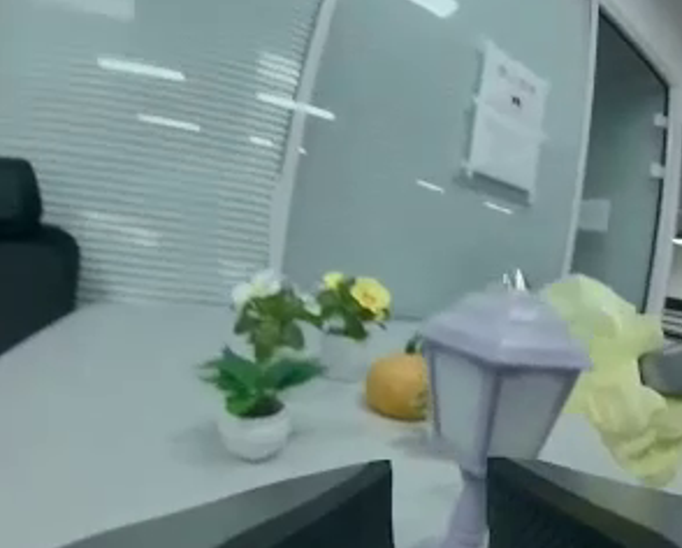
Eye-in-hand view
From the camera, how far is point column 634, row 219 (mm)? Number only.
1651
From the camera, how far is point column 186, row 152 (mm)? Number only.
837
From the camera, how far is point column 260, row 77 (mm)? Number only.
860
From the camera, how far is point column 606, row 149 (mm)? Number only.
1762
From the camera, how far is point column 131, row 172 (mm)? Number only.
804
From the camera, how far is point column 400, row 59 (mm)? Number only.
960
